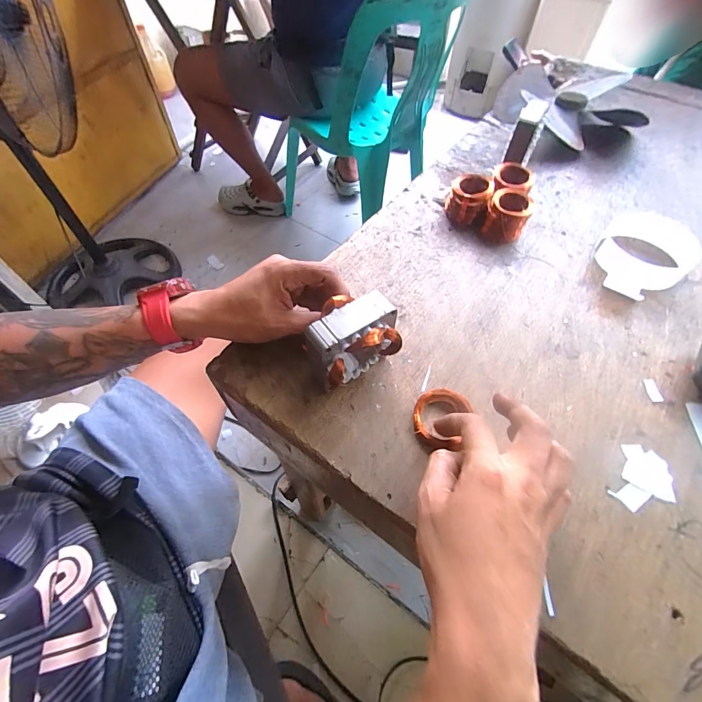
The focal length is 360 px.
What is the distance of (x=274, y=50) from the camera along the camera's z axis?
3.457ft

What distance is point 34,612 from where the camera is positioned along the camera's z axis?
0.232 metres

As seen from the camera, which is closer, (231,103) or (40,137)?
(40,137)

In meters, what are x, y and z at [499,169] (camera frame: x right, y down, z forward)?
(0.193, -0.238, 0.474)

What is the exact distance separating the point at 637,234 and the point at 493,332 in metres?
0.267

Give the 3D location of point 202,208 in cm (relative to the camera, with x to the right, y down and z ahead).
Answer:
(-63.5, -60.8, 154.9)

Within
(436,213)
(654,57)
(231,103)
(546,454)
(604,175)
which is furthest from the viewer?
(231,103)

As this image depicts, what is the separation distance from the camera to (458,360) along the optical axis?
35.8 centimetres

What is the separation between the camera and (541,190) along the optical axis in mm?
513

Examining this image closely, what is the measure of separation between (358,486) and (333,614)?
51.0cm

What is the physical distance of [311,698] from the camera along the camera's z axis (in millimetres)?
523

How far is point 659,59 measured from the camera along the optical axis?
37.09 inches

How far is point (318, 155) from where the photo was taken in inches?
67.94

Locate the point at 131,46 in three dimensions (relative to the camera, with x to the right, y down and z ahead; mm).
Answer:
(-816, -1132, 1347)

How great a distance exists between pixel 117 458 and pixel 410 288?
38.5cm

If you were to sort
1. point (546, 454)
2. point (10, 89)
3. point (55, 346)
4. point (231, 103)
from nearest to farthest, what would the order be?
point (546, 454) < point (55, 346) < point (10, 89) < point (231, 103)

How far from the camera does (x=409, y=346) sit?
36.6cm

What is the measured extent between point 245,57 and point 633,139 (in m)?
1.072

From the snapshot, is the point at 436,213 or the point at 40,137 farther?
the point at 40,137

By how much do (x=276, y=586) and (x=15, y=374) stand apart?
22.19 inches

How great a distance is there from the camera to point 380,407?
0.328m

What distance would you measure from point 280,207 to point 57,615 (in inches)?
57.66

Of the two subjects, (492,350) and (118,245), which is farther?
(118,245)
